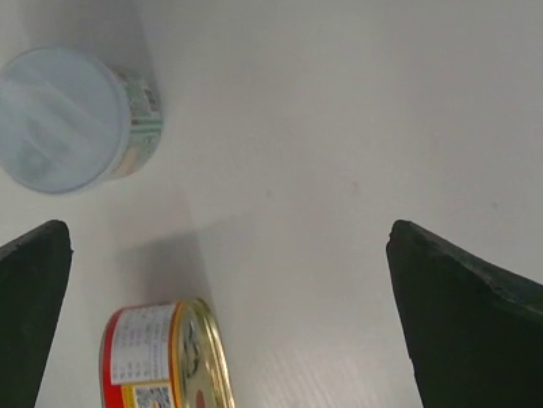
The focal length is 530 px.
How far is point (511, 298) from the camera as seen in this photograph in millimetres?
93

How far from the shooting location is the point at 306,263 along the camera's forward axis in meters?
0.298

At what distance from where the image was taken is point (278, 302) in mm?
303

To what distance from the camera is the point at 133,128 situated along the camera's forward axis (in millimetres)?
238

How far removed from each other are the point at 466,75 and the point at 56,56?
204 mm

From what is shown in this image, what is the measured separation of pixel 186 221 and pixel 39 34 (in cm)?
13.8

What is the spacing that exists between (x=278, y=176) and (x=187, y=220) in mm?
57

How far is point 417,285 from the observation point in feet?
0.421

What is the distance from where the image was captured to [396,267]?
0.145 metres

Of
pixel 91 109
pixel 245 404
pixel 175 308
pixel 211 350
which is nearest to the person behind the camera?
pixel 91 109

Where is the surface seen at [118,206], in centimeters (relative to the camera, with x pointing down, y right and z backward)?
(0.1, -8.9, -30.2)

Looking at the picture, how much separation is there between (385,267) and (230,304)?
0.290 feet

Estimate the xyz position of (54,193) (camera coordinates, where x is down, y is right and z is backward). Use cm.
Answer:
(-0.5, -9.9, -23.5)

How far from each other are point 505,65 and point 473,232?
88mm

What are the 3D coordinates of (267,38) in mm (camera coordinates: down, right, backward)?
(-90, -2, -283)

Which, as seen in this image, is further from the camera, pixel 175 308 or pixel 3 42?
pixel 3 42

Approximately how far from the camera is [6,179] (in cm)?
30.5

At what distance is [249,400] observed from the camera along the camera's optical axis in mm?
312

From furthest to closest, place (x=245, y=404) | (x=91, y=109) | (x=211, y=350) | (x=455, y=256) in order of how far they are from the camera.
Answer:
1. (x=245, y=404)
2. (x=211, y=350)
3. (x=91, y=109)
4. (x=455, y=256)

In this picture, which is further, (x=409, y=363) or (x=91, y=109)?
(x=409, y=363)

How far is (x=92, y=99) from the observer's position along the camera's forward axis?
0.736 feet

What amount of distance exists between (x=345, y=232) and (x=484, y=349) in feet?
0.653
